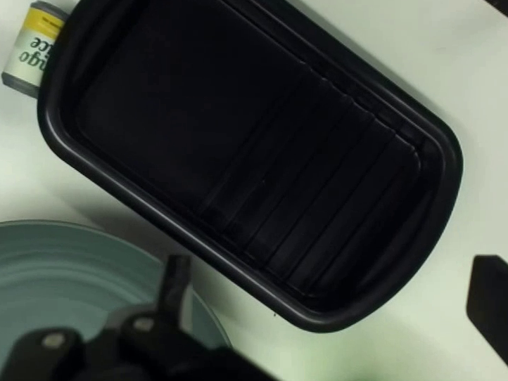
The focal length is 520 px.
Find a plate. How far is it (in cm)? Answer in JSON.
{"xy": [15, 277], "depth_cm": 33.5}
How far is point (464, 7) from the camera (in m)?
0.338
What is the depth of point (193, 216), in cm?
34.0
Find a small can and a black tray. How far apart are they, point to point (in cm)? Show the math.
Small can: pixel (21, 75), depth ≈ 31.4 cm
Black tray: pixel (218, 114), depth ≈ 33.8 cm
Offset across the image ≈ 12.1 cm
Depth offset = 33.8 - 31.4 = 2.4 cm
Total distance = √(offset across the image² + depth offset²) = √(12.1² + 2.4²) = 12.3 cm
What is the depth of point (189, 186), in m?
0.341
